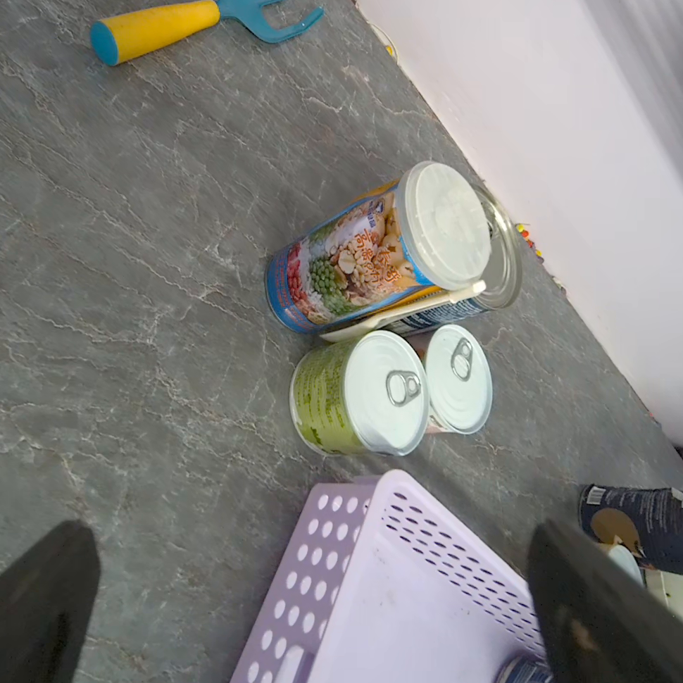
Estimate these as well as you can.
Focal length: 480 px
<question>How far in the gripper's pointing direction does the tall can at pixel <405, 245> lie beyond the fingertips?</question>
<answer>16.1 cm.</answer>
